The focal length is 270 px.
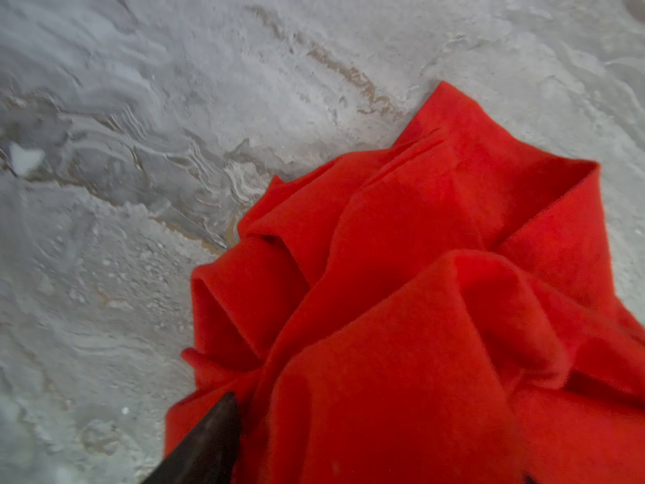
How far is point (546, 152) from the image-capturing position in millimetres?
149

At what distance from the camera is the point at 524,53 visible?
6.71 inches

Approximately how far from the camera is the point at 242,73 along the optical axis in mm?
177

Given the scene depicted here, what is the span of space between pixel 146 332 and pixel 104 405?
0.133 feet

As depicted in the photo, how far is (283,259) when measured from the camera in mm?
121

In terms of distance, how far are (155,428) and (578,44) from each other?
33.0 centimetres

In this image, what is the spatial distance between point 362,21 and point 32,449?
0.30 m

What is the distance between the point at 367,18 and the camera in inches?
7.07

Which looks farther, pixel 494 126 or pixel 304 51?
pixel 304 51

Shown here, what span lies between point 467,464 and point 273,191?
0.13m

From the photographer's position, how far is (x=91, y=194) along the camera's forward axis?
0.17 meters

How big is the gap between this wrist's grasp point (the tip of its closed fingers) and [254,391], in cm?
2.7

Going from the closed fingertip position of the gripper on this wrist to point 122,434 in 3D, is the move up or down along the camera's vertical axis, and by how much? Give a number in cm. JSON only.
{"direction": "down", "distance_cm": 4.2}

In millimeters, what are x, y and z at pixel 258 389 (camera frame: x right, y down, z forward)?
(-21, 44, 88)

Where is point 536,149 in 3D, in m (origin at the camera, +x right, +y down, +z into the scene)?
(0.123, -0.049, 0.151)

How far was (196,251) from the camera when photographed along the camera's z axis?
160 mm

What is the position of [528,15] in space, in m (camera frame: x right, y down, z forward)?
(0.135, -0.138, 0.175)

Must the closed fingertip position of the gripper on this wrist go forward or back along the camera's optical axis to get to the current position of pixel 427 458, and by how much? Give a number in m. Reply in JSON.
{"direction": "back", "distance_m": 0.037}

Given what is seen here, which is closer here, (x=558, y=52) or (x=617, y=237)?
(x=617, y=237)

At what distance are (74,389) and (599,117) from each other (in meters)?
0.34

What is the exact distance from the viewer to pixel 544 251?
0.12 m

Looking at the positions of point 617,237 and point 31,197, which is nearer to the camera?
point 617,237

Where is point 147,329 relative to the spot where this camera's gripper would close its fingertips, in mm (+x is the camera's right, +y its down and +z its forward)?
(-100, -8, 62)

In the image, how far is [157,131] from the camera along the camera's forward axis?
0.570 feet

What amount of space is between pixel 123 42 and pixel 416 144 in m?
0.20
